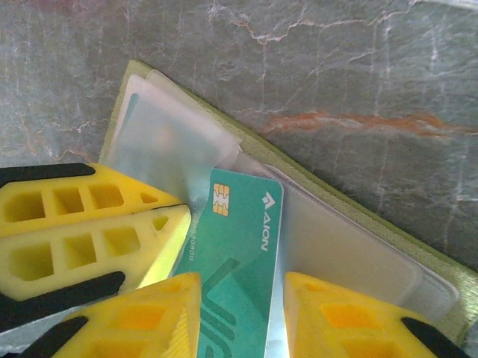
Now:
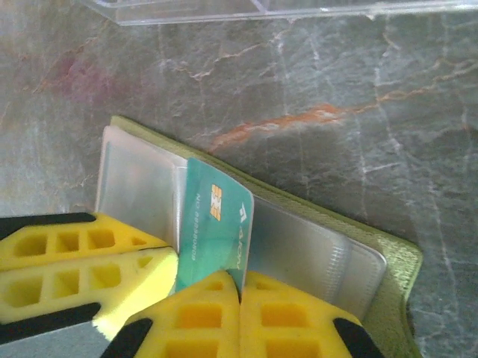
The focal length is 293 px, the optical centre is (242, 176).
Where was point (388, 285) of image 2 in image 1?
[454, 315]
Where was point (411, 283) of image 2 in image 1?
[477, 317]
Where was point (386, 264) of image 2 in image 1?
[458, 297]
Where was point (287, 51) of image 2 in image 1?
[396, 39]
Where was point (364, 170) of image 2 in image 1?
[459, 198]
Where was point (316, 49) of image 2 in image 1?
[437, 47]
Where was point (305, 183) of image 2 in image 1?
[379, 195]
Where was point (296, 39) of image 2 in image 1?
[412, 27]
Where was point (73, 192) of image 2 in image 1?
[66, 136]
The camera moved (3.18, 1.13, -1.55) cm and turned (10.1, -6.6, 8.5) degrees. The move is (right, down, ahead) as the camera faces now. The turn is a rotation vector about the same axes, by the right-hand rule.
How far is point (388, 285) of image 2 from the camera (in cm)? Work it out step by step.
Match in image 1: (454, 315)
Lens distortion: small
Corrected for the turn = (454, 315) rotated by (-10.1, 6.6, -8.5) degrees = (565, 360)
Disparity in x = 565 − 388 = 177 px
Pixels from centre = 565 − 242 = 323 px
Depth = (focal length × move right − pixels from centre × move ahead) / disparity = (293 × 3.18 − 323 × (-1.55)) / 177 = (931.74 − (-500.65)) / 177 = 1432.39 / 177 = 8.1 cm
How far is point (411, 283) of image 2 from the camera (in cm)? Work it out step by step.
Match in image 1: (477, 317)
Lens distortion: small
Corrected for the turn = (477, 317) rotated by (-10.1, 6.6, -8.5) degrees = (597, 360)
Disparity in x = 597 − 411 = 186 px
Pixels from centre = 597 − 242 = 355 px
Depth = (focal length × move right − pixels from centre × move ahead) / disparity = (293 × 3.18 − 355 × (-1.55)) / 186 = (931.74 − (-550.25)) / 186 = 1481.99 / 186 = 8.0 cm
